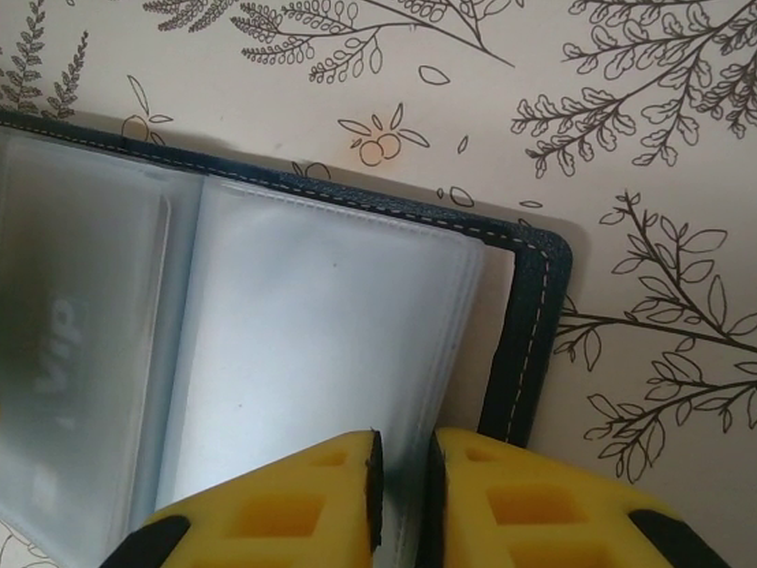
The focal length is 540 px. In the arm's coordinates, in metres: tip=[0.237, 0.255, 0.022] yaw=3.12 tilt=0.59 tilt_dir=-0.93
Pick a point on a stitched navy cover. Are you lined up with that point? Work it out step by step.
Stitched navy cover: pixel (525, 335)
Spot straight below the gripper: (407, 452)
Gap right in the picture ≈ 0.021 m
Gap up in the picture ≈ 0.020 m
Picture right, in the arm's axes = (cos(yaw), sin(yaw)) = (cos(3.12), sin(3.12)) = (-1.000, 0.022)
Picture up, in the arm's axes = (-sin(yaw), cos(yaw)) = (-0.022, -1.000)
Move = gap right × picture right + gap up × picture up = 0.021 × (-1.000, 0.022) + 0.020 × (-0.022, -1.000) = (-0.021, -0.020) m
Target = tip + move = (0.237, 0.255) + (-0.021, -0.020) = (0.216, 0.235) m
Distance to move = √((-0.021)² + (-0.020)²) = 0.029 m
Lined up (within 0.02 m)? 0.029 ≥ 0.02, so no
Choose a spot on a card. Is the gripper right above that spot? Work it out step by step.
Card: pixel (60, 361)
Spot straight below the gripper: (407, 452)
Gap right in the picture ≈ -0.084 m
Gap up in the picture ≈ 0.012 m
Picture right, in the arm's axes = (cos(yaw), sin(yaw)) = (cos(3.12), sin(3.12)) = (-1.000, 0.022)
Picture up, in the arm's axes = (-sin(yaw), cos(yaw)) = (-0.022, -1.000)
Move = gap right × picture right + gap up × picture up = -0.084 × (-1.000, 0.022) + 0.012 × (-0.022, -1.000) = (0.084, -0.014) m
Target = tip + move = (0.237, 0.255) + (0.084, -0.014) = (0.321, 0.241) m
Distance to move = √(0.084² + (-0.014)²) = 0.085 m
Lined up (within 0.02 m)? 0.085 ≥ 0.02, so no
